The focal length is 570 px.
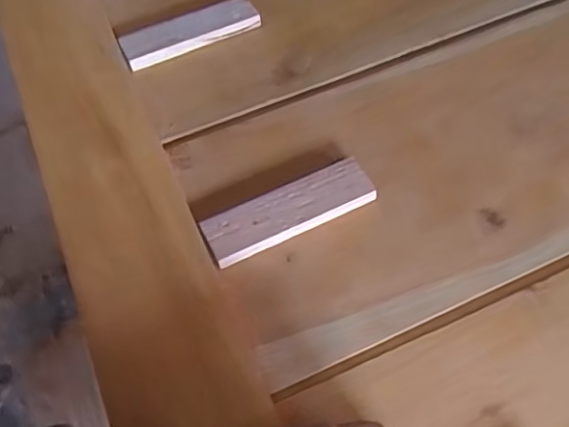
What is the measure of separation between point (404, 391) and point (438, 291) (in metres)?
0.089

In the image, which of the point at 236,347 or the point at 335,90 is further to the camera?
the point at 335,90

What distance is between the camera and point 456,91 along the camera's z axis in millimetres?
574

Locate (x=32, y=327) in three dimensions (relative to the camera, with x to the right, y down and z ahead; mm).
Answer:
(-647, 291, 1452)

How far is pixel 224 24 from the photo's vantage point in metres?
0.627

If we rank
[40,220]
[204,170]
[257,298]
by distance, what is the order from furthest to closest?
1. [40,220]
2. [204,170]
3. [257,298]

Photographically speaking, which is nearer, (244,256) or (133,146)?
(244,256)

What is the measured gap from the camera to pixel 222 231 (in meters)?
0.492

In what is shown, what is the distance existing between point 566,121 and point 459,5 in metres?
0.188

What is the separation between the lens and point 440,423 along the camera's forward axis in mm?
415

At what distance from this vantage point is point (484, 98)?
22.38 inches

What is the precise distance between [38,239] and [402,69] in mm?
1327

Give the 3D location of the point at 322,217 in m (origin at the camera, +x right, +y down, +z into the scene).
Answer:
(0.033, 0.004, 0.501)

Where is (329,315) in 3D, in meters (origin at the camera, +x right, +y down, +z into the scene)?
(0.037, 0.083, 0.462)

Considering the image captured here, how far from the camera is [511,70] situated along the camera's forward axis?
587 millimetres

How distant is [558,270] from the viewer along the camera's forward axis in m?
0.473

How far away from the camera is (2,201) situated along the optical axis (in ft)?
5.360

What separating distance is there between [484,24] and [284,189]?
1.023 feet

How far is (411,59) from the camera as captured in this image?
23.75 inches

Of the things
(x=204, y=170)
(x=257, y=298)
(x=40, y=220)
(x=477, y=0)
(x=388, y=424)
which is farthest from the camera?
(x=40, y=220)

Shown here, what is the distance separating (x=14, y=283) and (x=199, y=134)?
1.142 meters

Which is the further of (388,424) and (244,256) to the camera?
(244,256)

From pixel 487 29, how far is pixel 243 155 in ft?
1.004
